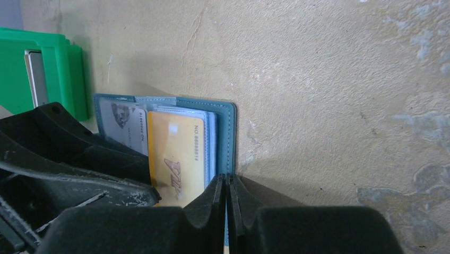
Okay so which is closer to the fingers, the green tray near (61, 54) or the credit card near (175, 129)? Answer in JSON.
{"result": "credit card"}
